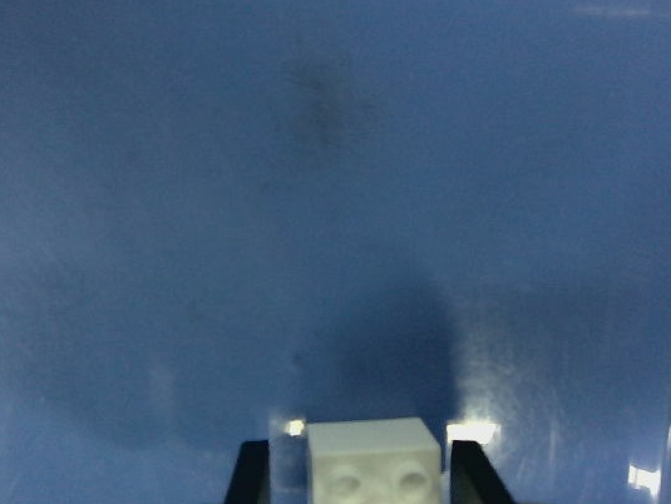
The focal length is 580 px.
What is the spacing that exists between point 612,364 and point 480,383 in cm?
3.9

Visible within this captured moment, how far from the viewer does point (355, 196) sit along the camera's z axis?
0.506ft

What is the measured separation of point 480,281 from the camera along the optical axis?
0.160 m

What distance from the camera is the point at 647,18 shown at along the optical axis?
158 millimetres

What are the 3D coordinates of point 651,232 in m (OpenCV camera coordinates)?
(0.088, -0.005, 0.164)

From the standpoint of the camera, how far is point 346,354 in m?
0.158

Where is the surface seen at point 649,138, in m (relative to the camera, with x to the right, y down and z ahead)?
(0.086, -0.031, 0.161)

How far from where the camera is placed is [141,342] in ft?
0.499

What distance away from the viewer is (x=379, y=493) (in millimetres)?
142

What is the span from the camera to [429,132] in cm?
15.5

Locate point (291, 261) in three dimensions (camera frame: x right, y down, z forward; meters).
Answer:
(-0.012, 0.003, 0.154)

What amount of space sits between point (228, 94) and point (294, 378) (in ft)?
0.251

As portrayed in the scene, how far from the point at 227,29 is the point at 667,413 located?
16.2 cm

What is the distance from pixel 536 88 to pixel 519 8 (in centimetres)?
2.1

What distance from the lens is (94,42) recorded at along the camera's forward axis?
14.4 centimetres

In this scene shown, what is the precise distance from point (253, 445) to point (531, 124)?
11.2cm

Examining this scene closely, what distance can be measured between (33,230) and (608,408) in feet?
0.540

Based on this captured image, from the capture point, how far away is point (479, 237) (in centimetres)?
15.9
